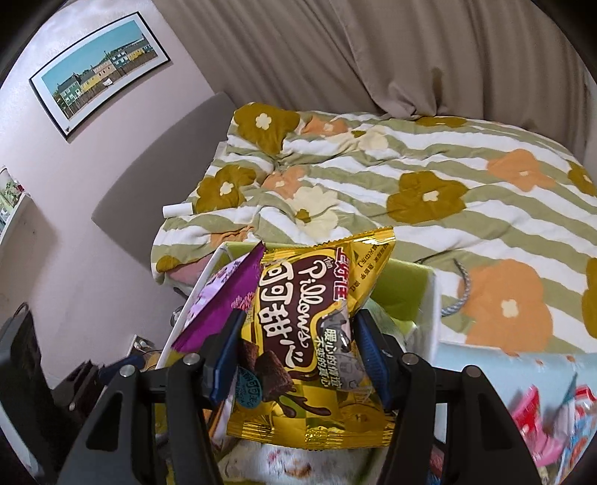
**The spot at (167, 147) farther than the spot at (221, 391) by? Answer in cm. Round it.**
Around 88 centimeters

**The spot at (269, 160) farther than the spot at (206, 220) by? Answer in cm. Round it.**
Around 22 centimeters

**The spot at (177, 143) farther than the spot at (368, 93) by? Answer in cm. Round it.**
Around 14 centimeters

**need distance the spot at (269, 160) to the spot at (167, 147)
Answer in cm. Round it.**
Around 55 centimeters

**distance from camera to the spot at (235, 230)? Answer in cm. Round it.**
Around 76 centimeters

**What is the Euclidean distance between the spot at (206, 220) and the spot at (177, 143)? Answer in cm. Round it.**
Around 60 centimeters

